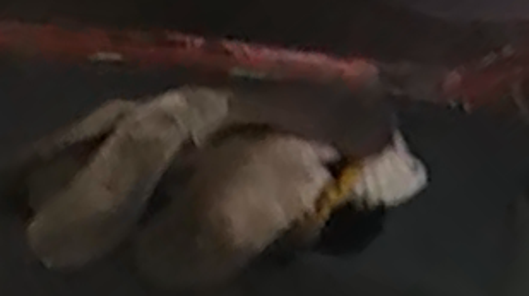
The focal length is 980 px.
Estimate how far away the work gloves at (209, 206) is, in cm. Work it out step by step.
Edge pixels: (26, 181), (426, 181)
True size ≈ 13.0 cm
Size in the image = 426 − 26 = 400 px
Distance = focal length × true size ÷ size in the image = 980 × 13.0 ÷ 400 = 31.9 cm
